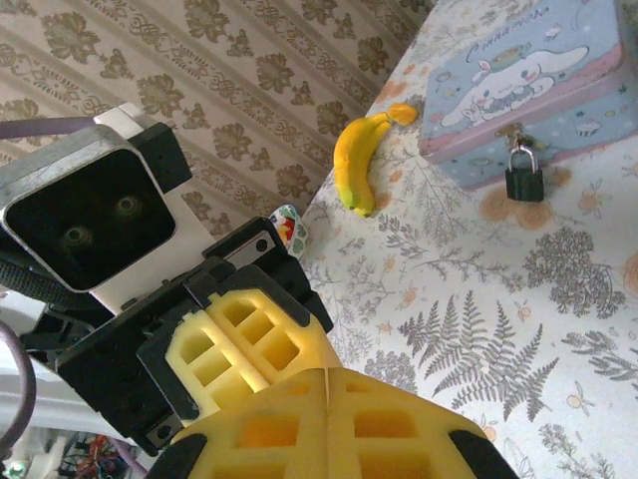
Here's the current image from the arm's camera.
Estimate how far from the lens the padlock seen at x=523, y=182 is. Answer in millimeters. About 344 millimeters.
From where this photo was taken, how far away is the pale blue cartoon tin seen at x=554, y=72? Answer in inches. It's roughly 12.0 inches from the lens.
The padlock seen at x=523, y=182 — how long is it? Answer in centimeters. About 4.9 centimeters.
